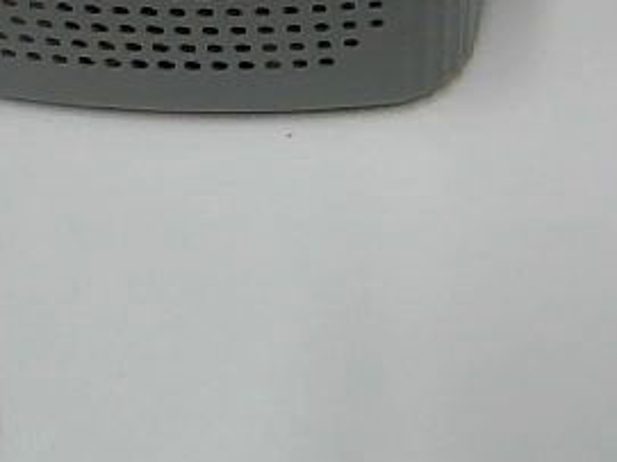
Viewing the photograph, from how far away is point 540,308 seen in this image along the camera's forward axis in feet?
1.294

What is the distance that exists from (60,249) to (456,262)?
0.148 m

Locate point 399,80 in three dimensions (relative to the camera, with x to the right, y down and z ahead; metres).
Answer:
(0.035, -0.057, 0.430)

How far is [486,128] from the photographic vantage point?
438 millimetres

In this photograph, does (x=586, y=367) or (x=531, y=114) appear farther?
(x=531, y=114)

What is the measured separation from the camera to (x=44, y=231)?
0.445 m

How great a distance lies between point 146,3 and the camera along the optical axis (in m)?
0.402

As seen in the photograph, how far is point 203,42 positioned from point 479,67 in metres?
0.116

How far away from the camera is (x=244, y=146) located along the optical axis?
0.451 m

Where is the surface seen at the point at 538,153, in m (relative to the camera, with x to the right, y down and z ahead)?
(0.088, -0.029, 0.428)

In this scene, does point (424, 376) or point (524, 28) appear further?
point (524, 28)

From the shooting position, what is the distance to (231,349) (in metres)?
0.406

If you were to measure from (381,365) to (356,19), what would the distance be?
0.121m

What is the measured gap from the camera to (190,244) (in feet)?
1.414

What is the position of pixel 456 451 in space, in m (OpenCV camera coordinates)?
(0.048, 0.071, 0.374)

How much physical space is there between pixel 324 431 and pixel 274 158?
114mm

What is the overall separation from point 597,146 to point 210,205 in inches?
5.92

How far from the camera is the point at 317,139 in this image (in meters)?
0.448

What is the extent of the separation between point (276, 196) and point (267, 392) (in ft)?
0.258

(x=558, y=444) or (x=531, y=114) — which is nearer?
(x=558, y=444)

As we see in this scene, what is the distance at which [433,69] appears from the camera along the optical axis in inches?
16.99
